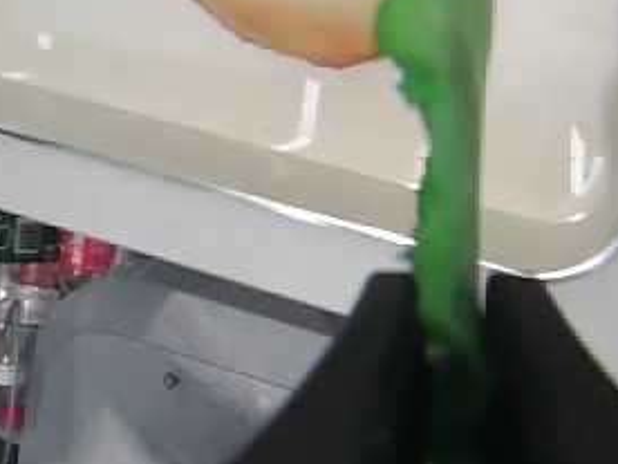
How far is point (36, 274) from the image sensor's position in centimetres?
107.6

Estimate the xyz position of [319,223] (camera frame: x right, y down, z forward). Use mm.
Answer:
(3, -3, 323)

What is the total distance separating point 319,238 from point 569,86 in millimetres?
94

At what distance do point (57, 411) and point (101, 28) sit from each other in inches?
15.41

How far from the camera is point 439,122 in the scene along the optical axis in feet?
0.355

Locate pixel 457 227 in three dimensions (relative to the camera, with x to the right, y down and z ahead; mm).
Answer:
(15, 0, 108)

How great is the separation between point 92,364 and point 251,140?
14.49 inches

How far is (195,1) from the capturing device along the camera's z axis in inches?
12.74

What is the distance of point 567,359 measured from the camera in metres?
0.096

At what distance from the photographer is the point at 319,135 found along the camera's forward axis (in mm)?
338

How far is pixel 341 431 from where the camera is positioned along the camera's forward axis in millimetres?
87

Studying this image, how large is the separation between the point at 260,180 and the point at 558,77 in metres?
0.094

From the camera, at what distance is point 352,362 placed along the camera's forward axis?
0.322ft

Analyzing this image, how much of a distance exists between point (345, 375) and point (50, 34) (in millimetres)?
295

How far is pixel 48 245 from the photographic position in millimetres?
1068

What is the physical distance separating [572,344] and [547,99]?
21.9cm

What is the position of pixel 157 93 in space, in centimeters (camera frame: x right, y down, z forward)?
(-4.8, -4.5, 35.6)

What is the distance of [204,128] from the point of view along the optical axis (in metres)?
0.353
